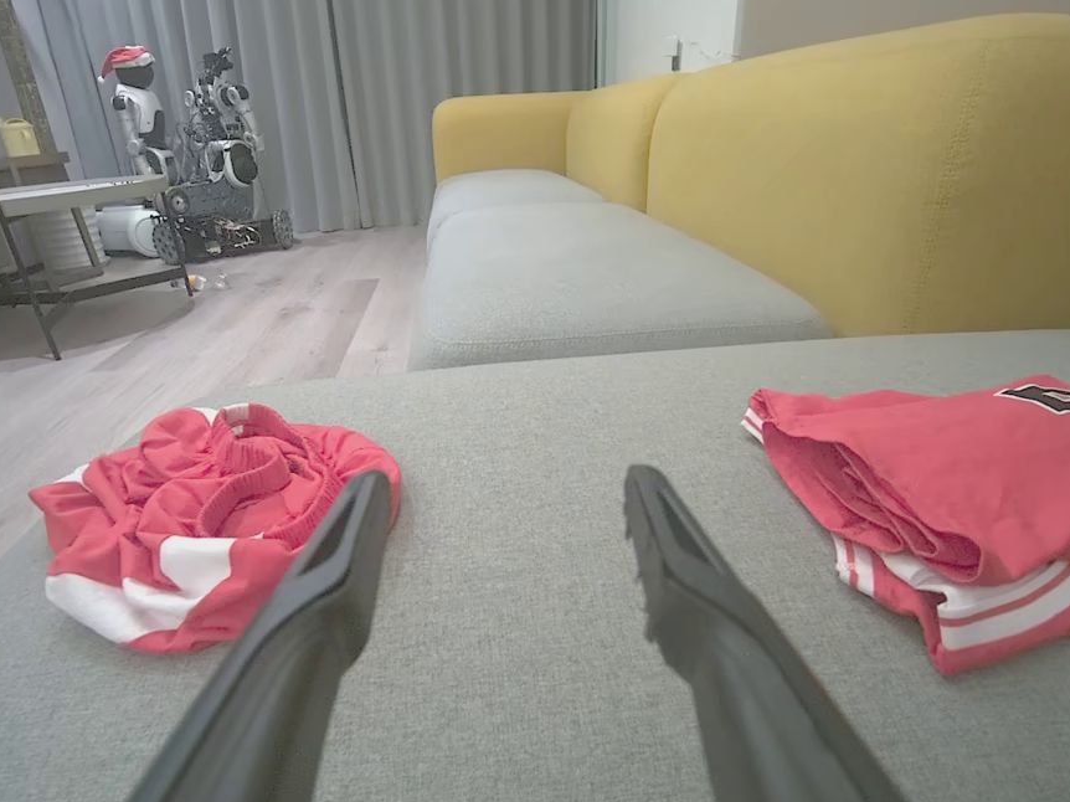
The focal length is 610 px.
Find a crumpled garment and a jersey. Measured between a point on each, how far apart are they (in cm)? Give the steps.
Crumpled garment: at (206, 518), depth ≈ 31.7 cm
Jersey: at (987, 481), depth ≈ 28.7 cm
Difference across the image ≈ 39.0 cm
Depth difference = 31.7 − 28.7 = 3.0 cm
Distance = √(difference across the image² + depth difference²) = √(39.0² + 3.0²) = 39.1 cm
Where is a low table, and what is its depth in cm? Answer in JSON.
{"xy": [17, 196], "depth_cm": 168.4}
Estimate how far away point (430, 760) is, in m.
0.235
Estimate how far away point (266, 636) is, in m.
0.070
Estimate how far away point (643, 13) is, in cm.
251.8
